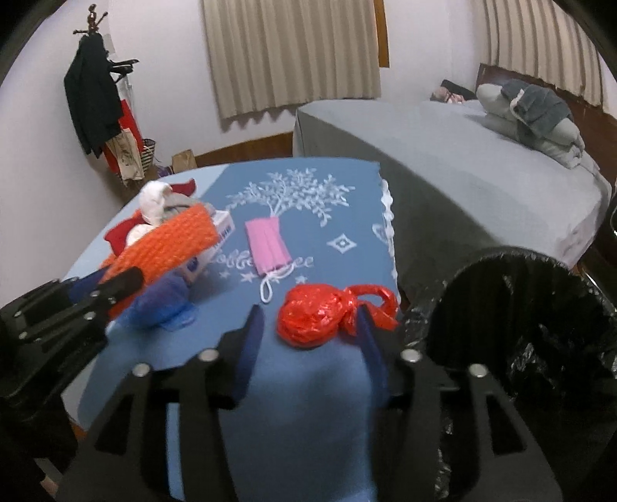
Q: Of the point at [204, 161] and the point at [162, 265], which lies nearer to the camera?
A) the point at [162, 265]
B) the point at [204, 161]
A: A) the point at [162, 265]
Q: quick check: the point at [378, 109] or the point at [383, 241] closer to cam?
A) the point at [383, 241]
B) the point at [378, 109]
A: A) the point at [383, 241]
Q: distance from the point at [145, 95] to the point at [269, 122]?
A) 10.680m
B) 2.540m
C) 5.208m
D) 1.238m
A: D) 1.238m
Q: How far is the point at [378, 109] located from the point at [479, 359]?
A) 0.790m
B) 3.744m
C) 2.229m
D) 1.327m
A: D) 1.327m
